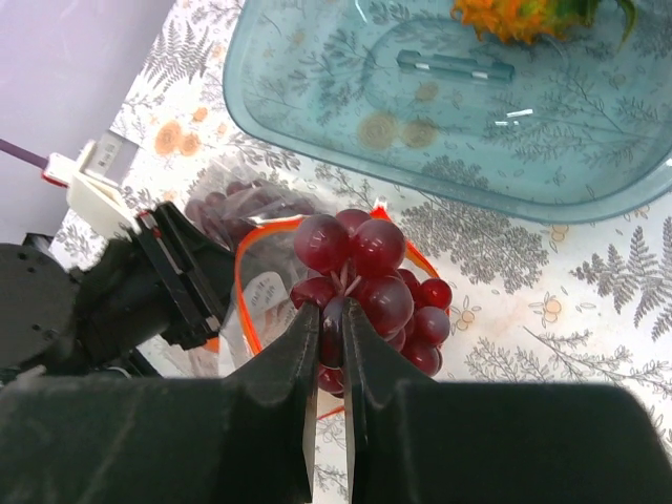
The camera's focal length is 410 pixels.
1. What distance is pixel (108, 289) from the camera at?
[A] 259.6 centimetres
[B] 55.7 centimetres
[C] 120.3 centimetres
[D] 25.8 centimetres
D
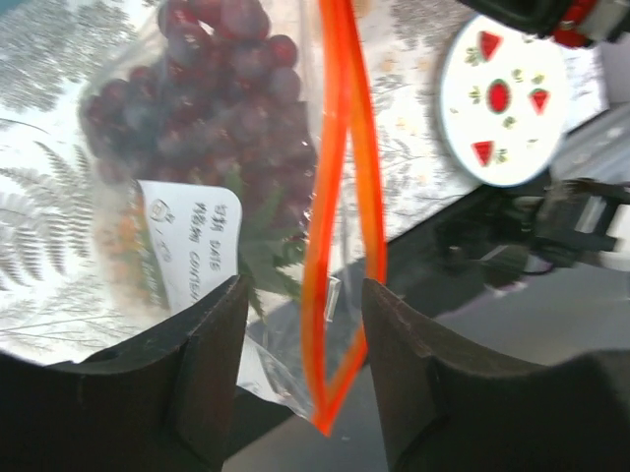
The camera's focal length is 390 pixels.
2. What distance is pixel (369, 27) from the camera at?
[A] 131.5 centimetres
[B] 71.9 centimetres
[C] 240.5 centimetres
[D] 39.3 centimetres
D
